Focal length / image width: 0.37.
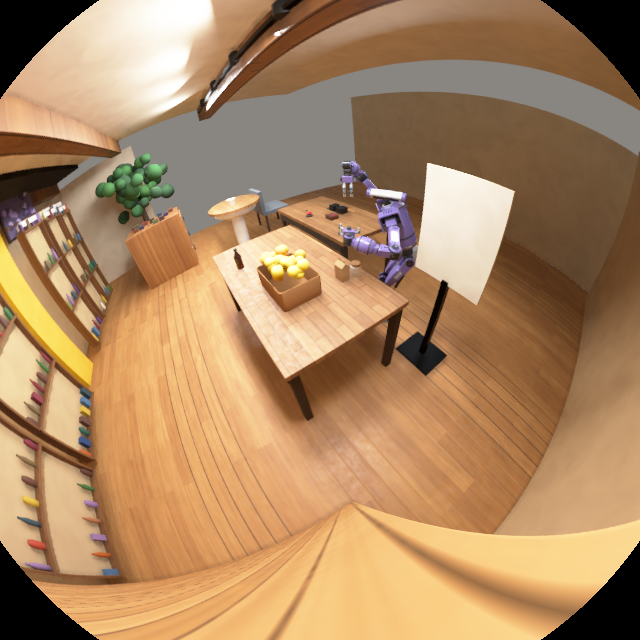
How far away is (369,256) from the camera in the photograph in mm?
3659

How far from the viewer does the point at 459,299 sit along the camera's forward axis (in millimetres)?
2789

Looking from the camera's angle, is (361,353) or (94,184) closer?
(361,353)

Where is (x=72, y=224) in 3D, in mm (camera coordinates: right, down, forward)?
(-4983, -1923, 2508)

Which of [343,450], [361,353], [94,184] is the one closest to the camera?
[343,450]

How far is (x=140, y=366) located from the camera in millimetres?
2501

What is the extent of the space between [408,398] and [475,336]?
120.7cm

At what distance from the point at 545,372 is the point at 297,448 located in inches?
114.57

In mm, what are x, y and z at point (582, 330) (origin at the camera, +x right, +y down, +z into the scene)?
(4206, 168, 2033)

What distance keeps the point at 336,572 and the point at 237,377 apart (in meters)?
2.424

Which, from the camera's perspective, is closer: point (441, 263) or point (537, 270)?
point (441, 263)

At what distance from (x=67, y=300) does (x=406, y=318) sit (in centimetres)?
504.4

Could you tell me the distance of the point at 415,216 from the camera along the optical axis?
479.0cm

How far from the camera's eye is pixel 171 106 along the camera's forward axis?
223.1cm

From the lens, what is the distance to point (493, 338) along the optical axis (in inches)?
89.86

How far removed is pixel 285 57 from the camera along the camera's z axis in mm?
1570

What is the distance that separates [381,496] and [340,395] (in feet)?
3.249

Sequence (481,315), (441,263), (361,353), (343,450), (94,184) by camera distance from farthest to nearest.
1. (94,184)
2. (481,315)
3. (361,353)
4. (343,450)
5. (441,263)

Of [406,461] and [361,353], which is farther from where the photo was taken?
[361,353]

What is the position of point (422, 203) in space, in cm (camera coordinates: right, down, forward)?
(281.1, -319.5, 546.1)

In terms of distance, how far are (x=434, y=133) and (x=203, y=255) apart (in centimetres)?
628.1

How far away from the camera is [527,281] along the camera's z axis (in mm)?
2934

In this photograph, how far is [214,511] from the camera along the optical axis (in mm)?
1359
